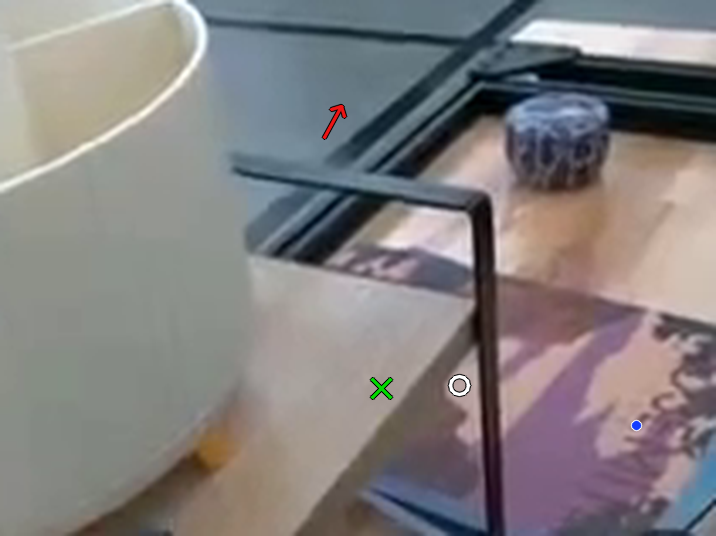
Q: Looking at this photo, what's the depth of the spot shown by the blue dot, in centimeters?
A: roughly 43.5 cm
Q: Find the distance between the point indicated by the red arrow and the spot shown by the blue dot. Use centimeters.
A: roughly 240.4 cm
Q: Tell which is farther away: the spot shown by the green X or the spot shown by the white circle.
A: the spot shown by the white circle
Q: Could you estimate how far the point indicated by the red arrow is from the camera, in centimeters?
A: roughly 279.0 cm
